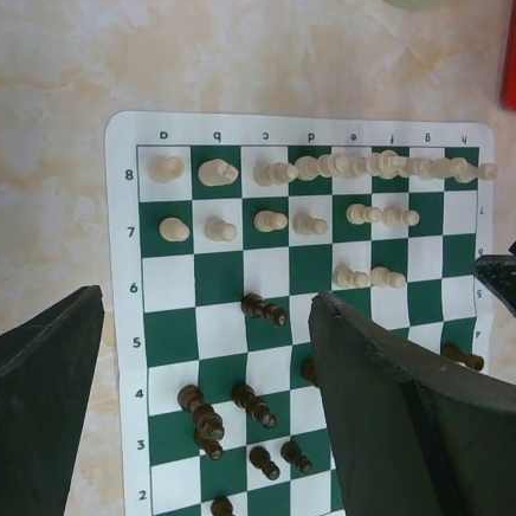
Does the green-white checked board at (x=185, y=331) appear on the left or right relative to the tool tip?
Answer: left
In this picture, the small dark pawn at (x=260, y=460) is left of the gripper or right?
Answer: The answer is right.
If the hand keeps moving straight where it points, how far until the fingertips are level with the green-white checked board? Roughly is fine.
Answer: Roughly 8 cm.
